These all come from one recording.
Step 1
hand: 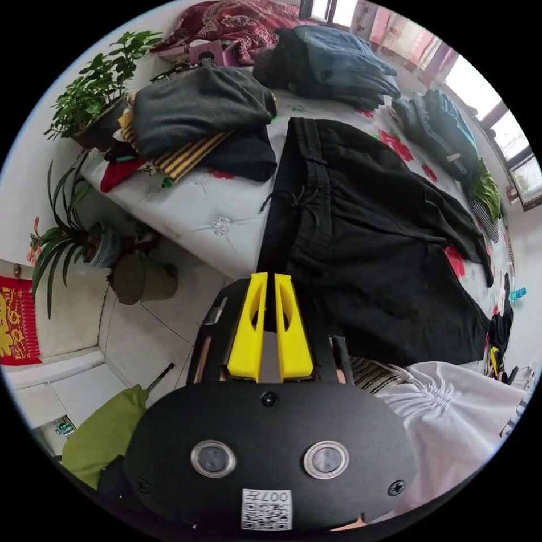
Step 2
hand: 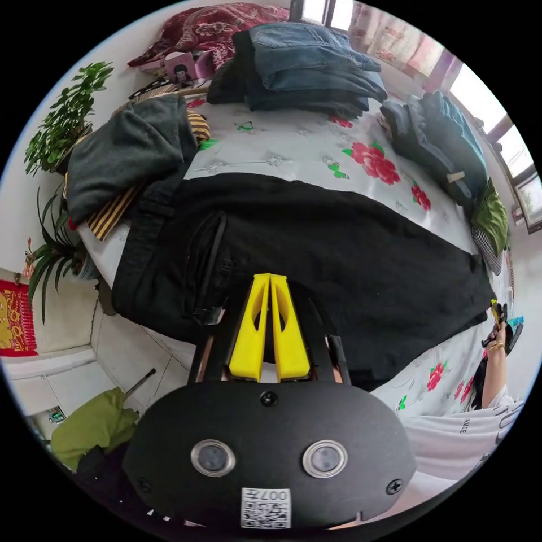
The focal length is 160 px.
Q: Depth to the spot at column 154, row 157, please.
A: 195 mm.
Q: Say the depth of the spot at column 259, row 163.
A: 308 mm.
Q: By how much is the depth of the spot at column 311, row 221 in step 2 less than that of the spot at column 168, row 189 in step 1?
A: 54 mm.
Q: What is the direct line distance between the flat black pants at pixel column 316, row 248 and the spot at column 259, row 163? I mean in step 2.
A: 241 mm.
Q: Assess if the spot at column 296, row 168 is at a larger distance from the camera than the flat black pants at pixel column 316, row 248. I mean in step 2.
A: Yes.
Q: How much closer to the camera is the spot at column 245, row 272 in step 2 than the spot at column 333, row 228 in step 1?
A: 44 mm.
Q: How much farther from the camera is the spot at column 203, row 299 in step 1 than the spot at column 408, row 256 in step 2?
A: 927 mm.
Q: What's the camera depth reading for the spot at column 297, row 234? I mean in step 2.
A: 257 mm.
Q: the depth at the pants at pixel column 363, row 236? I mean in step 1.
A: 285 mm.
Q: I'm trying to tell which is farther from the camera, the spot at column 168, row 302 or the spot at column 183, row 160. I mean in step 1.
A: The spot at column 168, row 302.
